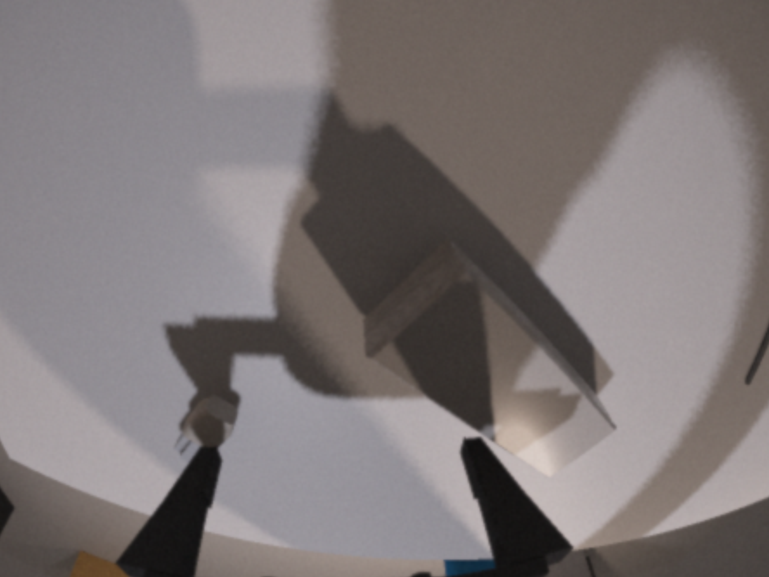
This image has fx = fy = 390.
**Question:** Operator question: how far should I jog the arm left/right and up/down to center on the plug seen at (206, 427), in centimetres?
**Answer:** About 4.7 cm left and 1.1 cm up.

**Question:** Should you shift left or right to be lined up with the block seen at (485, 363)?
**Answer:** Right, as far as I can tell.

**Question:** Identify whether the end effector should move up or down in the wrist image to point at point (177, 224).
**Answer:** In the picture, up.

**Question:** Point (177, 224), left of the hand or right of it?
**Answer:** Confirmed: left.

